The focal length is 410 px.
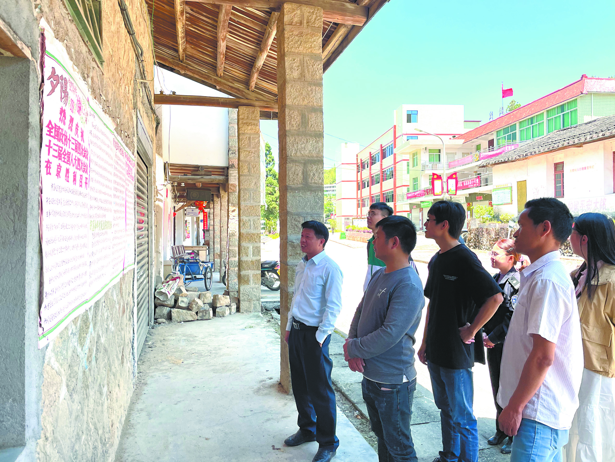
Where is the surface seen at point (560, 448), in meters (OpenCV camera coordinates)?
(1.06, 0.91, 1.71)

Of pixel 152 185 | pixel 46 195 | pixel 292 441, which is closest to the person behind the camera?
pixel 46 195

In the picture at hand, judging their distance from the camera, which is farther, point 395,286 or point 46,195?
point 395,286

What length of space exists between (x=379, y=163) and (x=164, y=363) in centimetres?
4399

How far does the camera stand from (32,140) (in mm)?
1295

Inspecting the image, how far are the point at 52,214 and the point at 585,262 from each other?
2.62m

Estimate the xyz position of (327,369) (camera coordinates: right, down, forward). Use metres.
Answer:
(0.14, 0.96, 2.83)

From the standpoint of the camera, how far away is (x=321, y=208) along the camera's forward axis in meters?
3.91

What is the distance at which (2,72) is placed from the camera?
4.07ft

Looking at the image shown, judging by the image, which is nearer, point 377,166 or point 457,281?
point 457,281

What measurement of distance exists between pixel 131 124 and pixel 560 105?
81.9 feet

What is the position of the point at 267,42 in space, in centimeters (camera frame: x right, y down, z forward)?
(-51, -237, 512)

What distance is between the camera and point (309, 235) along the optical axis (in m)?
2.97

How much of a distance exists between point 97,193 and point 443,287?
83.9 inches

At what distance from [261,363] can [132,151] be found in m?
2.75

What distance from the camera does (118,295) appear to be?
10.1 feet

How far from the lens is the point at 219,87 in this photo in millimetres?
7316

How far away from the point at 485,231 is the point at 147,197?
18.4 meters

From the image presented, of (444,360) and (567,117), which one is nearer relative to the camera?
(444,360)

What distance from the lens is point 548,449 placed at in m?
1.67

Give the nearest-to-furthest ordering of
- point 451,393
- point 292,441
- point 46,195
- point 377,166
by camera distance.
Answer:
1. point 46,195
2. point 451,393
3. point 292,441
4. point 377,166

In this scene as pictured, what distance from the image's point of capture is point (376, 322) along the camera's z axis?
2129 mm

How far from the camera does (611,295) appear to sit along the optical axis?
2.10 meters
